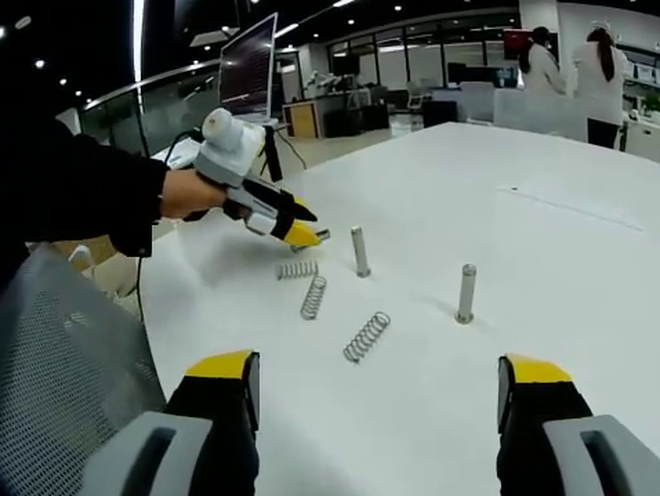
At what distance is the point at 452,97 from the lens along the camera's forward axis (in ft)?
12.74

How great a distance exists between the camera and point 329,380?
0.22 metres

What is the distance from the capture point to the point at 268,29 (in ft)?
1.59

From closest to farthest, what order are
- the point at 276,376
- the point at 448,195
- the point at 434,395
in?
the point at 434,395 < the point at 276,376 < the point at 448,195

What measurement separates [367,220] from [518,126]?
39.96 inches

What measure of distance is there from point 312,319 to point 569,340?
24.3 centimetres

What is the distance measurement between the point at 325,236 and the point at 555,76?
2.47m

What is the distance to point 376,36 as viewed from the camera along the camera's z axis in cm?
507.1

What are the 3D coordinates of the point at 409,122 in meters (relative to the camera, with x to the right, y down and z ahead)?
(1.460, -2.392, 5.042)

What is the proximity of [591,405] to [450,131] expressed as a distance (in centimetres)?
97.0

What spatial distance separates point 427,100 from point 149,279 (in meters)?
5.19

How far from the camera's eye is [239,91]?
0.64 metres

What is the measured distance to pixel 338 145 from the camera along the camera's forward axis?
14.277ft

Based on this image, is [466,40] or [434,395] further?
[466,40]

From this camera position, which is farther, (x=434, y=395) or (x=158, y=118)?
(x=158, y=118)

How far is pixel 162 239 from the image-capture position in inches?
21.18

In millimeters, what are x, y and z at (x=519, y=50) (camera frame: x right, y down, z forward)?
(1900, -2069, 2042)

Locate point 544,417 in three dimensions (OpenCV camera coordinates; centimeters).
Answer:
(7.8, 6.8, 7.5)

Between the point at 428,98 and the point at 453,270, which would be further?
the point at 428,98

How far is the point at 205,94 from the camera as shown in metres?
5.14

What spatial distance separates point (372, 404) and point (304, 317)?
0.12 meters

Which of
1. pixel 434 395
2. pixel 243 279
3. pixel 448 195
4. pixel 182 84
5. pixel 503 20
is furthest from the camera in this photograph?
pixel 182 84

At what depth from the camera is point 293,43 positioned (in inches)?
210.45
